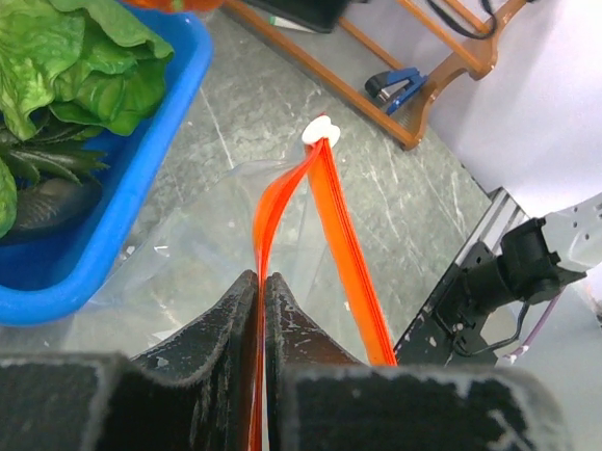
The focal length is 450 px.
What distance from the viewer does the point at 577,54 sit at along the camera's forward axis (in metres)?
0.690

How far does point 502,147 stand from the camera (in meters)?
0.818

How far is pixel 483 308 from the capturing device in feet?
2.029

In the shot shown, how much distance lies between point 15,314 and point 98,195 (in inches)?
6.67

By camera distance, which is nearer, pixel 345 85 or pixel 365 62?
pixel 345 85

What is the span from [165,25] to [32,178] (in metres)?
0.177

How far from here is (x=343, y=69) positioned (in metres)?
0.720

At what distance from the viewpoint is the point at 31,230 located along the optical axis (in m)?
0.313

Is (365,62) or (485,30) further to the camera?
(365,62)

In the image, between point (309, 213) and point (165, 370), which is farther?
point (309, 213)

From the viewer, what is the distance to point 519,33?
71.7cm

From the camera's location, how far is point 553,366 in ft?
2.217

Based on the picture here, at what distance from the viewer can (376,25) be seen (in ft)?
2.590

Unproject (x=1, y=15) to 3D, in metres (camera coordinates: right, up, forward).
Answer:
(-0.209, 0.147, 0.300)

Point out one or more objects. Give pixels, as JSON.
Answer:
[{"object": "zipper", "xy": [344, 235]}, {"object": "white slider", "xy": [320, 132]}]

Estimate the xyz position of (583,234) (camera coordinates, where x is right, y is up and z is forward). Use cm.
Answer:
(30.3, -1.0, 49.2)

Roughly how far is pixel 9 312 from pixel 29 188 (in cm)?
15.1

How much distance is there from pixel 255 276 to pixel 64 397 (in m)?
0.106
